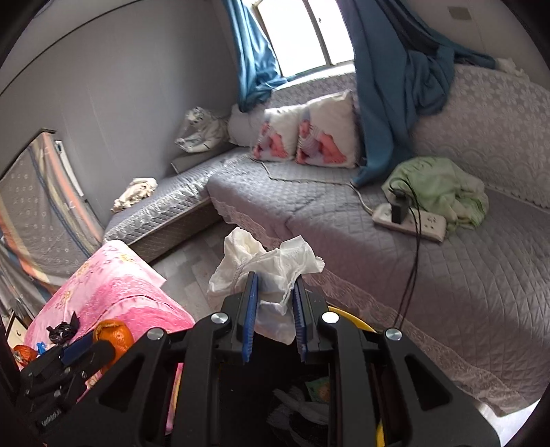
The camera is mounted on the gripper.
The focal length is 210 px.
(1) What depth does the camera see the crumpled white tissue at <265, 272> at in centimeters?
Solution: 12.3
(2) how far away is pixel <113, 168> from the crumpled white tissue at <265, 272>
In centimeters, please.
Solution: 250.3
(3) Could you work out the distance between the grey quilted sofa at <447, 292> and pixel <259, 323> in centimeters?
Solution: 39.1
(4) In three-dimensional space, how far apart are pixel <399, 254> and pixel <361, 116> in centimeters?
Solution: 69.2
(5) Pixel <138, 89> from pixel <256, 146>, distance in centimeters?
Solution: 171.5
